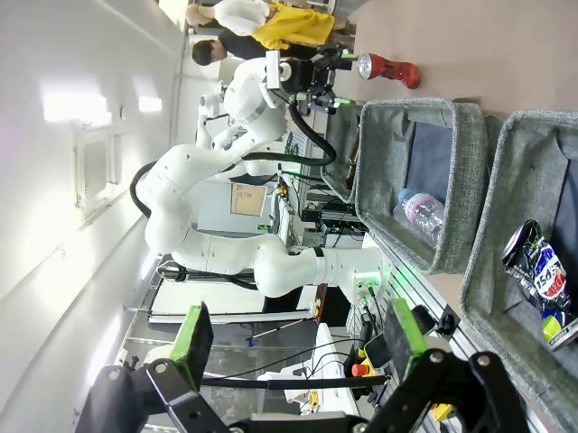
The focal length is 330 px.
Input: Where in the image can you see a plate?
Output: not in this picture
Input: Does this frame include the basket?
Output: yes
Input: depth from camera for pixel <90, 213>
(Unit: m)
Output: 2.67
